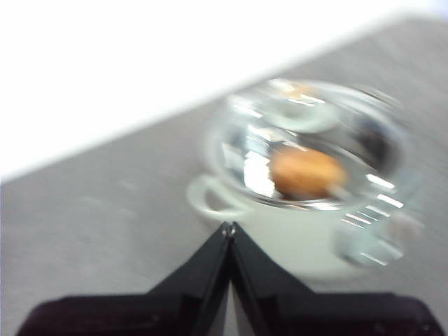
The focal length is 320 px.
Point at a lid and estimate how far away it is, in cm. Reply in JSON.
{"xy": [352, 133], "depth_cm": 44.4}
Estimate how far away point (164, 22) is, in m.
0.679
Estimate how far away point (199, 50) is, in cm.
74.6
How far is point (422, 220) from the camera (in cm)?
43.4
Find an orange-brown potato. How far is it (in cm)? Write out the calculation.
Position in the image: (306, 171)
Edge pixels: (270, 168), (346, 177)
Apparent size = √((346 − 270)² + (177 − 168)²) = 77 px
Actual size ≈ 9.8 cm
Depth = focal length × actual size / apparent size = 320 × 9.8 / 77 = 40.7 cm
